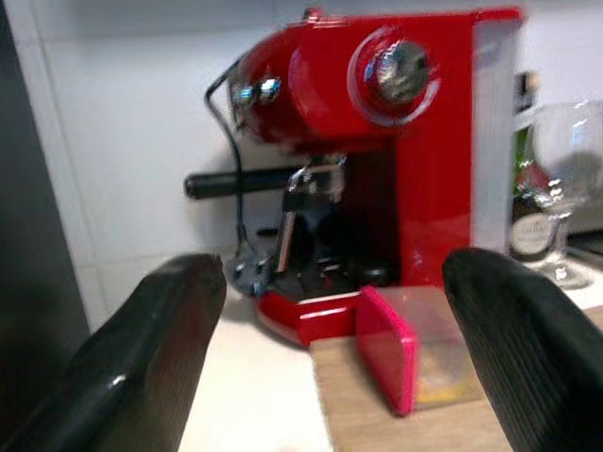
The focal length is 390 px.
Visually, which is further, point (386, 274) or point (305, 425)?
point (386, 274)

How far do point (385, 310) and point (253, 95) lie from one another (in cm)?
20.5

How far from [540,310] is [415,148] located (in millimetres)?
277

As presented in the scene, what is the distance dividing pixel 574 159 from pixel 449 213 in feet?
0.72

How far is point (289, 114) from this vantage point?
1.007 feet

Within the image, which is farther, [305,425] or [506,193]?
[506,193]

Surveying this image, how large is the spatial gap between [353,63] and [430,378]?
0.24 m

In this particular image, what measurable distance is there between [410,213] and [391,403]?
159 millimetres

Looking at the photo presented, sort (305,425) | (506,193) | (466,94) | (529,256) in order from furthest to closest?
(529,256) > (506,193) > (466,94) > (305,425)

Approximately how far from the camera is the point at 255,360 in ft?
1.13

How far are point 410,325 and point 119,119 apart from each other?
1.520 ft

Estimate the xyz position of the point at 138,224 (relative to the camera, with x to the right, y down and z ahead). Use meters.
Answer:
(-0.235, -0.007, 0.534)

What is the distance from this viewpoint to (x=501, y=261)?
0.08 metres

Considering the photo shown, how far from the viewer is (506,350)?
0.235 feet

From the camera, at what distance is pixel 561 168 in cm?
44.9

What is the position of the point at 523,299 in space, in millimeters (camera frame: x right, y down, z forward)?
(40, 13, 69)

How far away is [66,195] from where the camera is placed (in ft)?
1.69

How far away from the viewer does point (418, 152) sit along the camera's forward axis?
1.066 ft

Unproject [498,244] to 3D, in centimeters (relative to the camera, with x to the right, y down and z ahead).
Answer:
(19.0, 1.4, 37.2)

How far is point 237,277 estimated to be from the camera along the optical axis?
1.228 feet

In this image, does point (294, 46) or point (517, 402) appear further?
point (294, 46)

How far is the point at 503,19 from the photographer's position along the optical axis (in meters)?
0.32

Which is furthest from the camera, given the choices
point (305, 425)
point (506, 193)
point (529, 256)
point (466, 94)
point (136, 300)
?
point (529, 256)
